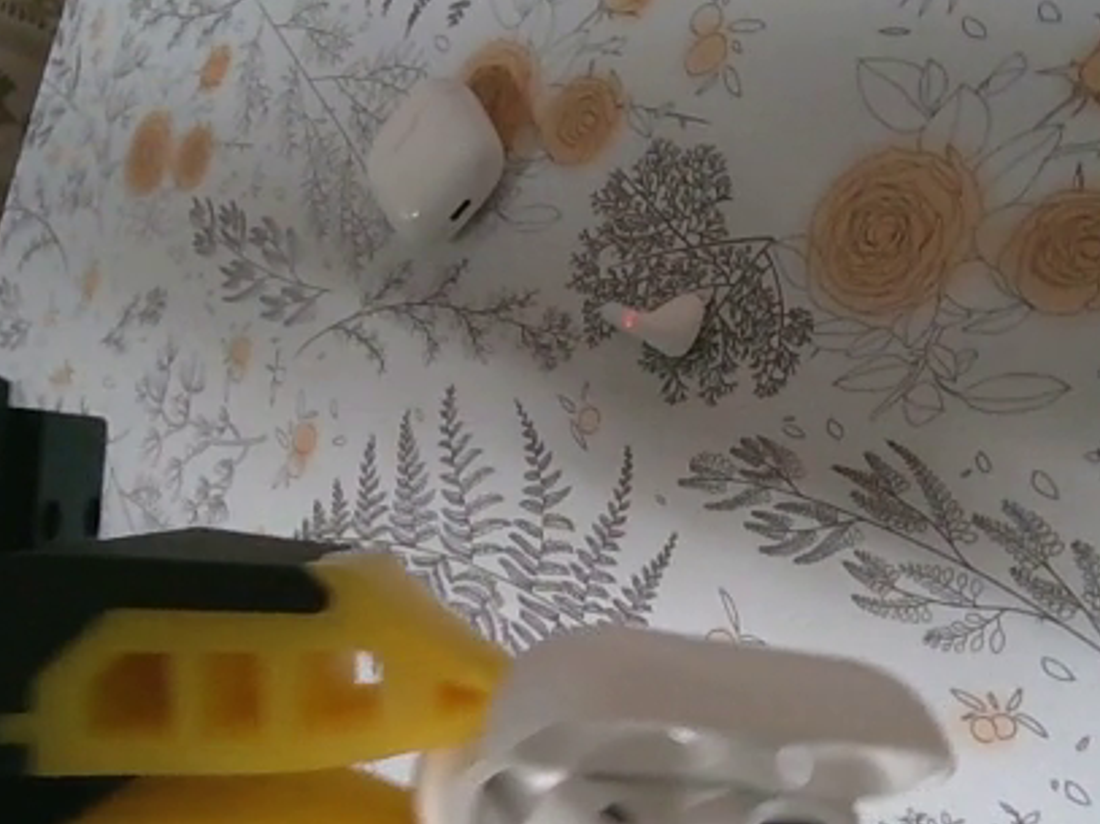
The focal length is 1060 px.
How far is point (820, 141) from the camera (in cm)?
25.5
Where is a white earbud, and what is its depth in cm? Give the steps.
Location: (433, 166)
Edge pixels: (388, 215), (480, 109)
Size in the image = sqrt((480 - 388)^2 + (215 - 109)^2) = 140 px
True size ≈ 4.3 cm
Depth = focal length * true size / size in the image = 1060 * 4.3 / 140 = 32.6 cm
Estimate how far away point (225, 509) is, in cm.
40.0
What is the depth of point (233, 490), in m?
0.399
